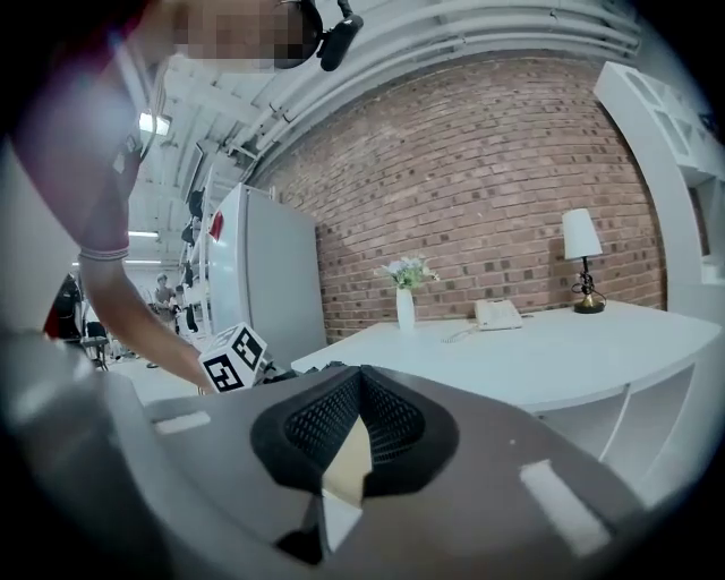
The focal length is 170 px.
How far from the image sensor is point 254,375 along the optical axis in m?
0.202

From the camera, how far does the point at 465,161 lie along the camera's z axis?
2.331 ft

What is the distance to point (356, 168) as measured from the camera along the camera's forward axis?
3.436 ft

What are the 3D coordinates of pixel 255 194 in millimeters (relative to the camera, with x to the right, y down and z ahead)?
(-566, -477, 756)

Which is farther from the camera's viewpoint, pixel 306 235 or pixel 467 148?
pixel 306 235

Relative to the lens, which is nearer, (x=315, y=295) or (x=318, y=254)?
(x=315, y=295)

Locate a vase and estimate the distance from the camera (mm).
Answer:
[407, 305], 730 mm

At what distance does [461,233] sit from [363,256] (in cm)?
57.1

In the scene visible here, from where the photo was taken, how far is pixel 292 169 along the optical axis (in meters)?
1.407

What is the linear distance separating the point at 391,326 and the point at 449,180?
2.719ft

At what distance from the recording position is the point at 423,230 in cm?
85.7

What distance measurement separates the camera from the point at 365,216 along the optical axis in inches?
40.56

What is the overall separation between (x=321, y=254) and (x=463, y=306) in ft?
3.225

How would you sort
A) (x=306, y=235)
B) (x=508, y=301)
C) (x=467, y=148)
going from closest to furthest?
1. (x=508, y=301)
2. (x=467, y=148)
3. (x=306, y=235)

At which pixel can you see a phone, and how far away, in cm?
(499, 315), 54.0 cm

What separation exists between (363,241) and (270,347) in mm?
794

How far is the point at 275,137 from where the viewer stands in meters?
1.258

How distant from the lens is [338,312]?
116.5 cm

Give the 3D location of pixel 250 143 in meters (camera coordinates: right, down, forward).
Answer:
(-1.193, -1.510, 1.318)

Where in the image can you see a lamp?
[583,262]
